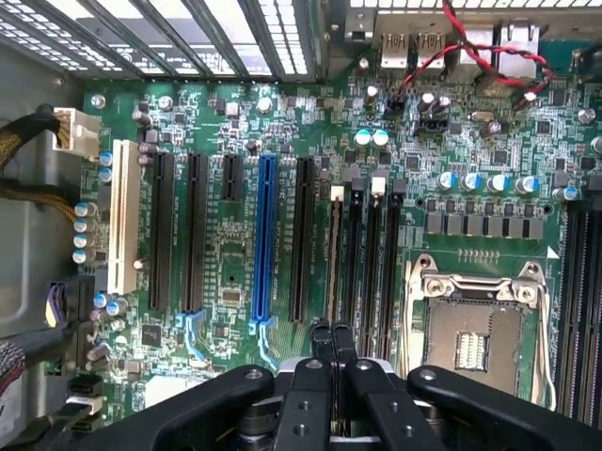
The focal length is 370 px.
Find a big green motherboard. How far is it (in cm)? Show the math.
Pixel: (321, 192)
Edge pixels: (95, 241), (564, 223)
Span in pixels = √((564 - 95)² + (241 - 223)²) = 469 px
Actual span ≈ 26.3 cm
Distance = focal length × actual span / span in pixels = 370 × 26.3 / 469 = 20.7 cm
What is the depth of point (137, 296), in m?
0.219
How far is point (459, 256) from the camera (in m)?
0.200
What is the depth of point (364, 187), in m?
0.202
